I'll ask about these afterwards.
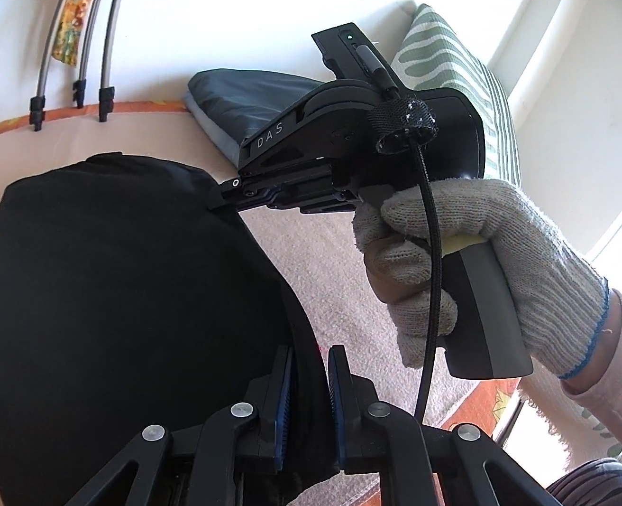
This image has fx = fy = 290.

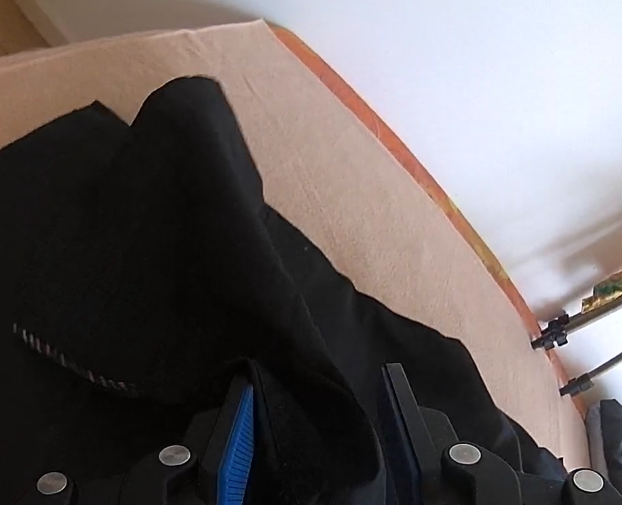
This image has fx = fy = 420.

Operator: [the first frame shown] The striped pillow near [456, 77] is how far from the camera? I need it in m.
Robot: Approx. 0.485 m
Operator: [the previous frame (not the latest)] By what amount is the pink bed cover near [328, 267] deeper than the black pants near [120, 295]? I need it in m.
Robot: Approx. 0.125 m
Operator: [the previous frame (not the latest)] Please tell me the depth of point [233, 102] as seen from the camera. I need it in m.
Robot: Approx. 0.307 m
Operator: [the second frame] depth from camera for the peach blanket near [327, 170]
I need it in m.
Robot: Approx. 0.324 m
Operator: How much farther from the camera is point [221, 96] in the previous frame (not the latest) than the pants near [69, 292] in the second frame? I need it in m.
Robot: 0.186 m
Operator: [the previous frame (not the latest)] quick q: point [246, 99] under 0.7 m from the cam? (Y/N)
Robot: Y
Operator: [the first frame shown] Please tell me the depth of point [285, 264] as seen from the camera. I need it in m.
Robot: Approx. 0.231 m
